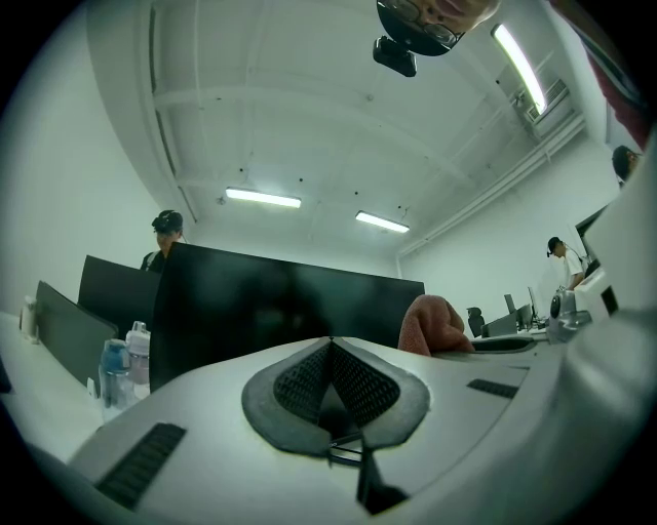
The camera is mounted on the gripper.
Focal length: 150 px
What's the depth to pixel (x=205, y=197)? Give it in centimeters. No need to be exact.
260
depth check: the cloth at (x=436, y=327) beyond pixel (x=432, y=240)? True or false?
False.
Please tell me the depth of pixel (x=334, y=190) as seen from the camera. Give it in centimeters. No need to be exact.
273
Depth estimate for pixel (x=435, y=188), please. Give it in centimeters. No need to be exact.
251
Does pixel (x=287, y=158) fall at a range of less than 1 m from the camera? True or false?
False.
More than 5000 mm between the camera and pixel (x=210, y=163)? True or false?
False.
